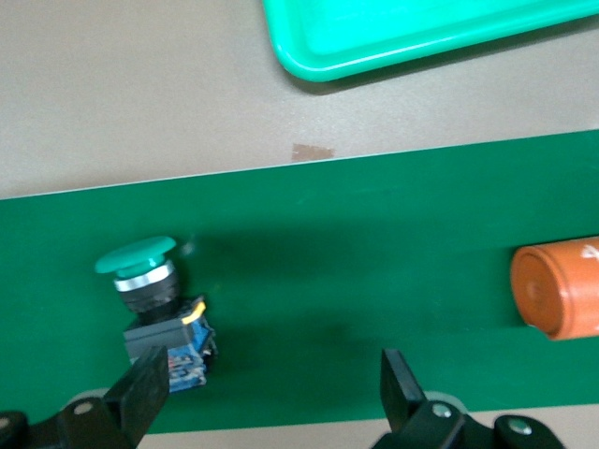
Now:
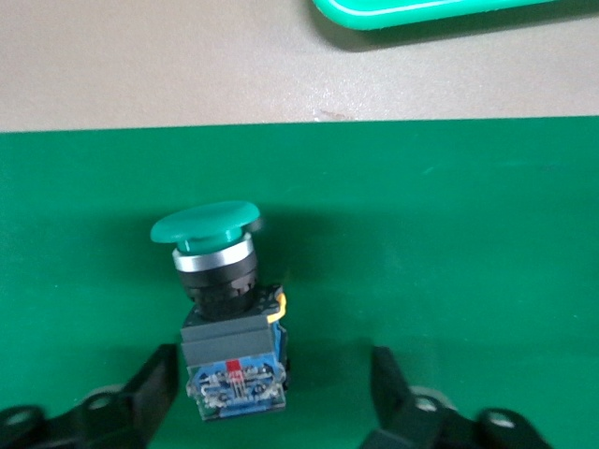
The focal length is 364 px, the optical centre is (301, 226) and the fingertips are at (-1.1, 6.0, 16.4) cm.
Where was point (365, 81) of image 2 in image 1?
[332, 117]
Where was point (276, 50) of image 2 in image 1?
[258, 100]
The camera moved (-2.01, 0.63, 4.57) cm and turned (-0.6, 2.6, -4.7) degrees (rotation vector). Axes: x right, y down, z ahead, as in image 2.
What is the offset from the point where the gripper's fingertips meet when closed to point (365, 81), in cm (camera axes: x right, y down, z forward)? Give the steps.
In image 1: (332, 117)
Lens distortion: small
Corrected for the turn = (332, 117) rotated by (0.6, -2.6, 4.7) degrees = (324, 115)
Parallax in x = 324 - 365 = -41 px
Pixels from centre = 324 - 301 = 23 px
Depth = (focal length * move right - pixels from centre * move ahead) / parallax = (364 * (-2.01) - 23 * 4.57) / (-41) = (-731.64 - 105.11) / (-41) = -836.75 / (-41) = 20.4 cm
Right of the camera = (x - centre x) * depth / focal length = (365 - 301) * 20.4 / 364 = 3.6 cm
Down from the camera = (y - centre y) * depth / focal length = (81 - 226) * 20.4 / 364 = -8.1 cm
Offset = (right, down, depth) - fingertips = (3.6, -8.1, 20.4) - (-1.1, 6.0, 16.4) = (4.7, -14.1, 4.0) cm
Is that point where the fingertips would close? no
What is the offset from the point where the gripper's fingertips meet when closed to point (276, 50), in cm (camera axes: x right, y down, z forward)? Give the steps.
In image 1: (258, 100)
Lens distortion: small
Corrected for the turn = (258, 100) rotated by (0.6, -2.6, 4.7) degrees = (252, 91)
Parallax in y = 91 - 50 = 41 px
Pixels from centre = 91 - 226 = -135 px
Depth = (focal length * move down - pixels from centre * move ahead) / parallax = (364 * 0.63 - (-135) * 4.57) / 41 = (229.32 - (-616.95)) / 41 = 846.27 / 41 = 20.6 cm
Right of the camera = (x - centre x) * depth / focal length = (276 - 301) * 20.6 / 364 = -1.4 cm
Down from the camera = (y - centre y) * depth / focal length = (50 - 226) * 20.6 / 364 = -10.0 cm
Offset = (right, down, depth) - fingertips = (-1.4, -10.0, 20.6) - (-1.1, 6.0, 16.4) = (-0.3, -16.0, 4.2) cm
Is that point where the fingertips would close? no
